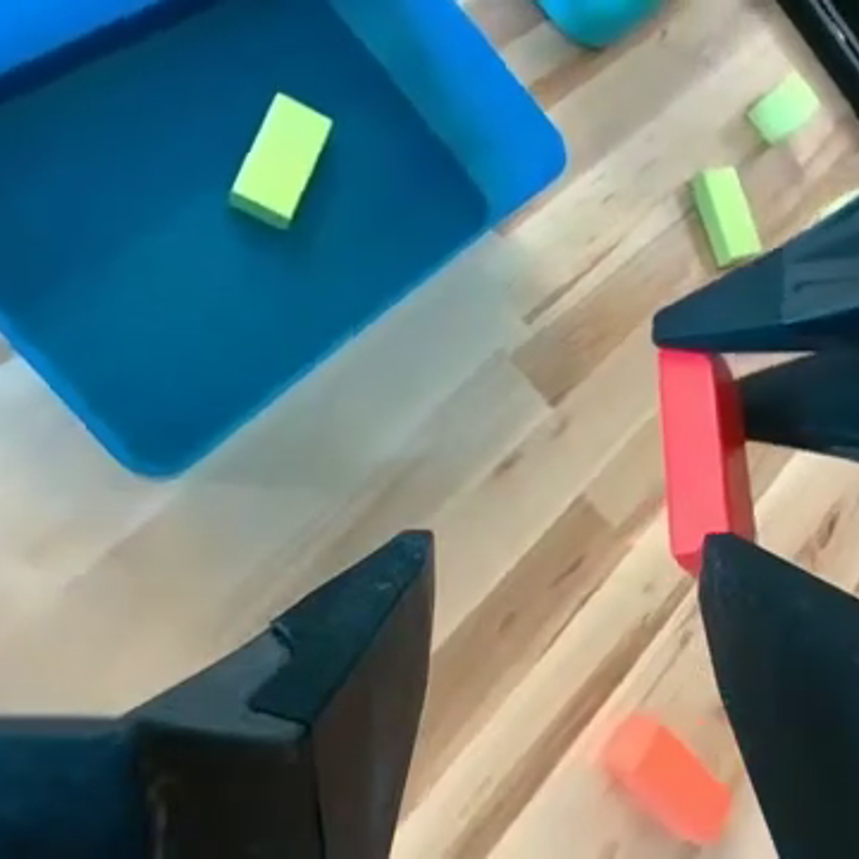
If the yellow-green block @ (x=282, y=163) were knocked straight sideways toward the farther of the photo's left and right edges, which edge would it head for, left or right? right
If this photo were placed immediately to the left of another photo, would the yellow-green block @ (x=282, y=163) be closer to the join than to this photo's outer edge? no
